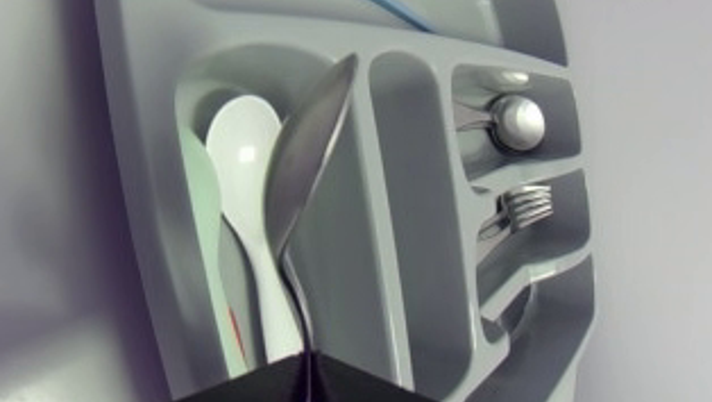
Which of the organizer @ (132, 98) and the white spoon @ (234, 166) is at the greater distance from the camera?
The white spoon is farther.
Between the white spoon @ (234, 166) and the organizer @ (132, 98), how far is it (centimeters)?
That's roughly 5.4 cm.
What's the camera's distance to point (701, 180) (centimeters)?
Estimated at 53.4 cm.
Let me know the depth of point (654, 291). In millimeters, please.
About 591 mm from the camera.
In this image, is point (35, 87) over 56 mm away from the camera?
Yes
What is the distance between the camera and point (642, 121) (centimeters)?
Looks like 56.6 cm.
